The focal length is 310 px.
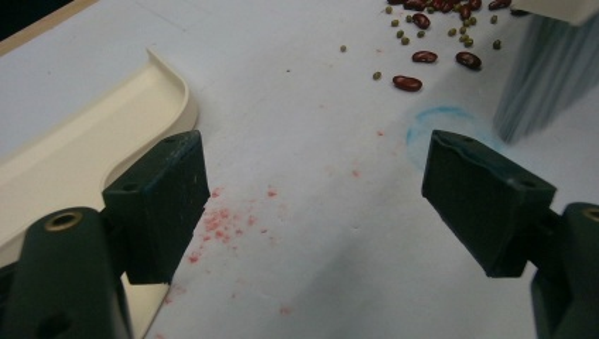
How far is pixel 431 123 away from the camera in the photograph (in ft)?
0.556

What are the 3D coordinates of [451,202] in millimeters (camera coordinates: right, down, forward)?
(46, 10, 93)

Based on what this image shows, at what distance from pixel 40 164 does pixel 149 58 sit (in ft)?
0.353

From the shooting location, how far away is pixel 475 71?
0.602 ft

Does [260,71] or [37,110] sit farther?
[37,110]

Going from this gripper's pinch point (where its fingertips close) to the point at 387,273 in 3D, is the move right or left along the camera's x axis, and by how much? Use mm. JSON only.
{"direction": "right", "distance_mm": 33}

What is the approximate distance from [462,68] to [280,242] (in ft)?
0.494

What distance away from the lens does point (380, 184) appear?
0.509 ft

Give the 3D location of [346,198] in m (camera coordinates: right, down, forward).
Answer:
(0.024, 0.014, 0.155)

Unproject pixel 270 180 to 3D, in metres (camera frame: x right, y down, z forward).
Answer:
(-0.016, 0.006, 0.169)

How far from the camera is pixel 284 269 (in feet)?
0.463

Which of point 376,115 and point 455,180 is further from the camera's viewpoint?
point 376,115

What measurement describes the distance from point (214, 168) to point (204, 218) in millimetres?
31

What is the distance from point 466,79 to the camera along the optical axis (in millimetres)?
181

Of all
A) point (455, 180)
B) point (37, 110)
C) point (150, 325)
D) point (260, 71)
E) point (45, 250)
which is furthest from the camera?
point (37, 110)

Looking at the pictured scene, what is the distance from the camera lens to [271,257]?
14.5cm

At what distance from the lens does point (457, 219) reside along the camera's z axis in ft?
0.298

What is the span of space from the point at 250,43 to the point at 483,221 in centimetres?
21.6

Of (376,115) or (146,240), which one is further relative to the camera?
(376,115)

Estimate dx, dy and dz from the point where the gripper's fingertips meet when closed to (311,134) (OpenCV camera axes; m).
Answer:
(0.002, -0.016, 0.073)

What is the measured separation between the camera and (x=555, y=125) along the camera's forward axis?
155mm

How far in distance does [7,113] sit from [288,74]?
9.30 inches

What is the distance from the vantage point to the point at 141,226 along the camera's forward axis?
72mm

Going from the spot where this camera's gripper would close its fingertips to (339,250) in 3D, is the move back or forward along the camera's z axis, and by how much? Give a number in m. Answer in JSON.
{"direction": "forward", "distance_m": 0.033}

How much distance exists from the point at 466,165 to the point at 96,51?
0.323 metres

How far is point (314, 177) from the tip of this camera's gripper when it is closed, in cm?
5.8

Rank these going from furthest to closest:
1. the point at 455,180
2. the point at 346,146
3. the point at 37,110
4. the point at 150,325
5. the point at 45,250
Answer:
the point at 37,110, the point at 346,146, the point at 150,325, the point at 455,180, the point at 45,250
